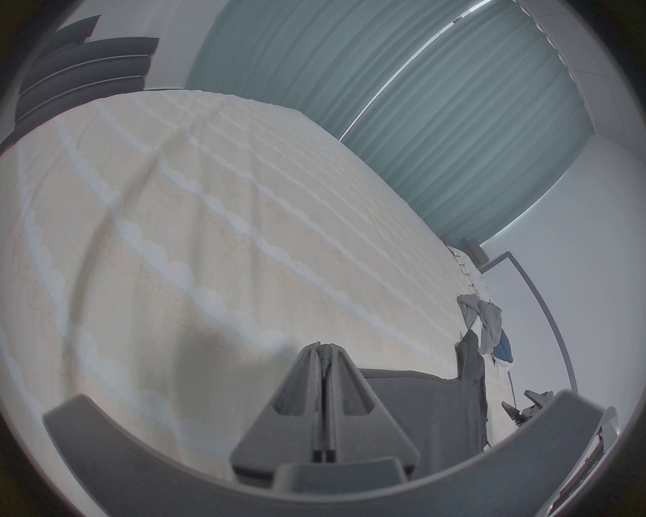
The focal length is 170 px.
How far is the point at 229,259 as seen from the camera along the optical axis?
0.135m

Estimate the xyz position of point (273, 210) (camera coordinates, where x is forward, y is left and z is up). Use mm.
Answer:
(202, 58, 57)

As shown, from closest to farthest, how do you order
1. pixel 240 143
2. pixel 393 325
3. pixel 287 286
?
pixel 287 286
pixel 393 325
pixel 240 143

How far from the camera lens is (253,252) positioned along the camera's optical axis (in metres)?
0.153

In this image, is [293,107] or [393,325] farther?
[293,107]

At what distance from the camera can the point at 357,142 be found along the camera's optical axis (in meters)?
1.170

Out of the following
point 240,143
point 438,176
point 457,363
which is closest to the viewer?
point 240,143

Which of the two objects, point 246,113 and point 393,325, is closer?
point 393,325

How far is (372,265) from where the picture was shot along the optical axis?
0.895 ft

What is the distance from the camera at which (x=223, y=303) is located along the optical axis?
0.372 feet

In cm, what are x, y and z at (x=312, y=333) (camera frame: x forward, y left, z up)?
(14.3, 0.8, -6.4)

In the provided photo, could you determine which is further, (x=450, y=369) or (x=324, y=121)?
(x=324, y=121)

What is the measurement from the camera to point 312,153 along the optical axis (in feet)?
1.442

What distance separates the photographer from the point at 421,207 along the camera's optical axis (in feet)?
4.547

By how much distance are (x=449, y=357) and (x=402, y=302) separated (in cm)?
17.7

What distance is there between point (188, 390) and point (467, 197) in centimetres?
188.5

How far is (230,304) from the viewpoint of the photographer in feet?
0.380

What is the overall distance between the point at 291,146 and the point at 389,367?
46.7 cm

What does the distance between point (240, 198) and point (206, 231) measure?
64mm

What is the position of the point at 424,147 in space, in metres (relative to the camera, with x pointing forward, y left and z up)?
(1.079, -0.784, 0.847)

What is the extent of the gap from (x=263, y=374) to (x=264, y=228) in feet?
0.441

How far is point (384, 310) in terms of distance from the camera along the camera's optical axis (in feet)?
0.738

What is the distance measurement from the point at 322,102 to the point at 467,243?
1.880 m
